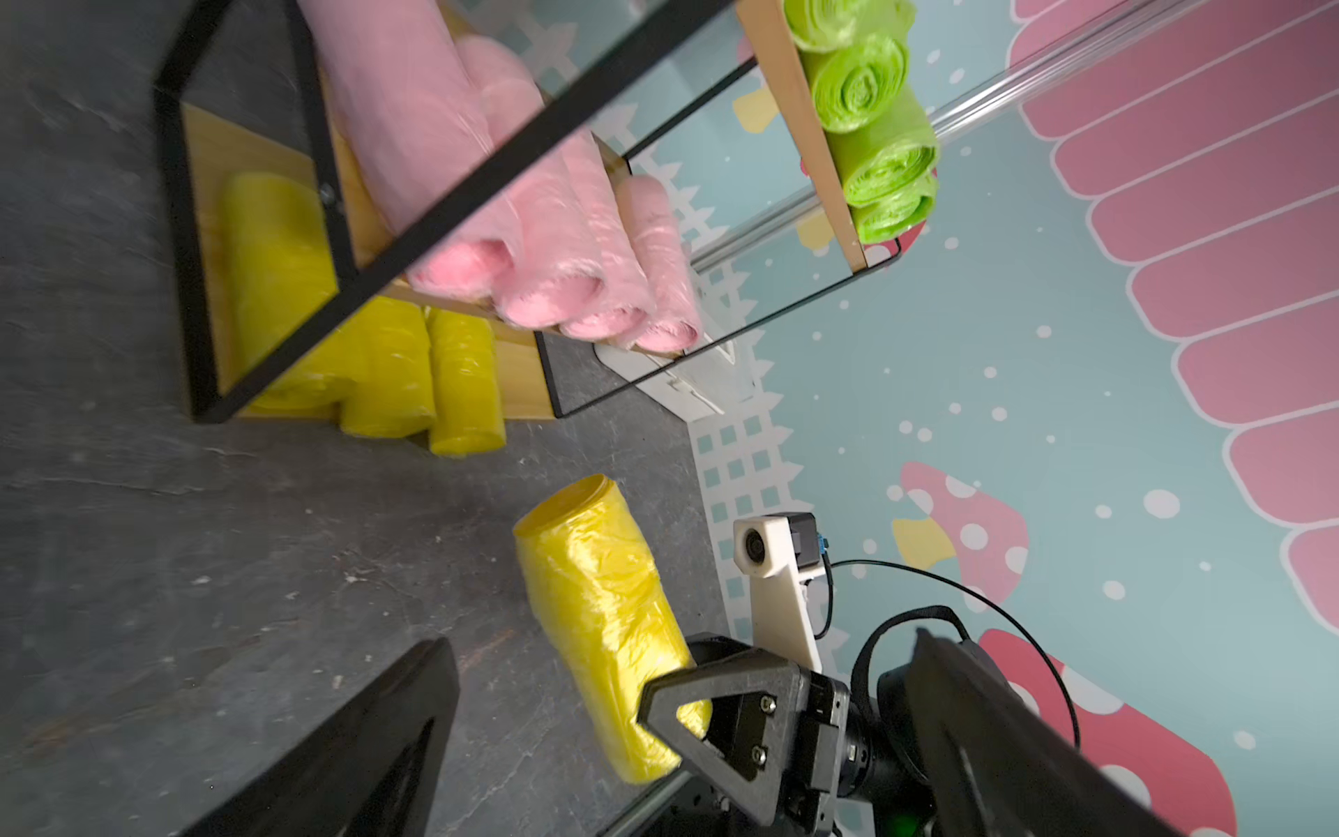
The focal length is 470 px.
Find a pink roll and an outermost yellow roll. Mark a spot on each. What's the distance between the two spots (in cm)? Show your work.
Pink roll: pixel (671, 333), depth ≈ 35.8 cm
Outermost yellow roll: pixel (588, 565), depth ≈ 19.6 cm
Offset in the image plane ≈ 12.0 cm
Depth offset = 35.8 − 19.6 = 16.2 cm
Total distance = √(offset in the image plane² + depth offset²) = √(12.0² + 16.2²) = 20.2 cm
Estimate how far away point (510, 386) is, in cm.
46.1
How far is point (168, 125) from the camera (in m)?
0.284
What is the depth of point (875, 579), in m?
0.664
